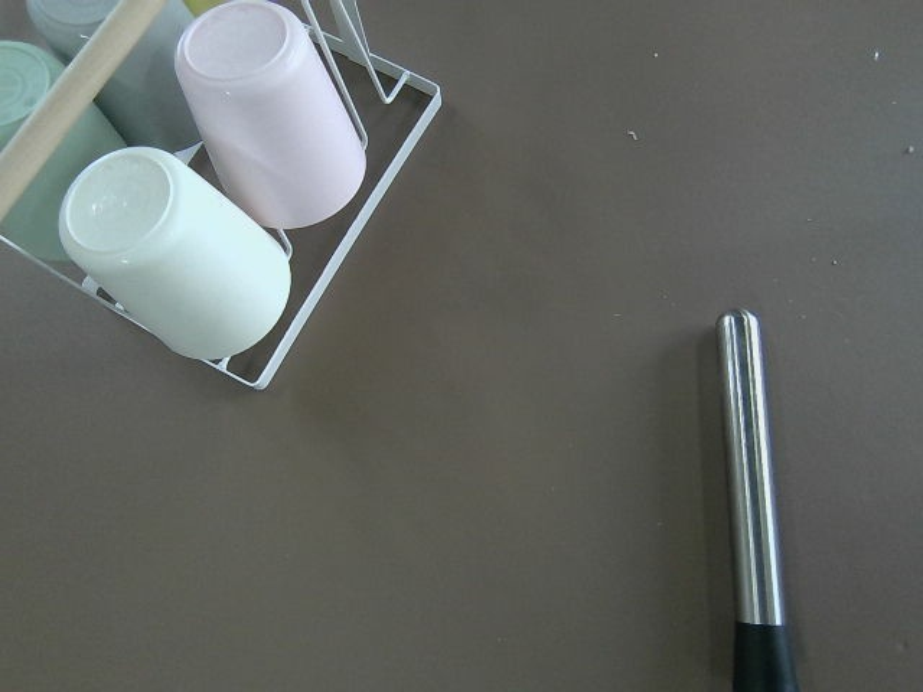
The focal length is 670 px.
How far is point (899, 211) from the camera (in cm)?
42.0
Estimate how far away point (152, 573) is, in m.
0.384
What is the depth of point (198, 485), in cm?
39.5
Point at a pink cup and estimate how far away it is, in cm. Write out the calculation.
Pixel: (280, 137)
Edge pixels: (204, 144), (332, 83)
Size in the image = √((332 - 204)² + (144 - 83)²) = 142 px
Physical size ≈ 6.3 cm
Depth = focal length × physical size / size in the image = 670 × 6.3 / 142 = 29.7 cm
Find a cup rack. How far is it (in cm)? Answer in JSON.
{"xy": [296, 317], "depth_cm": 41.1}
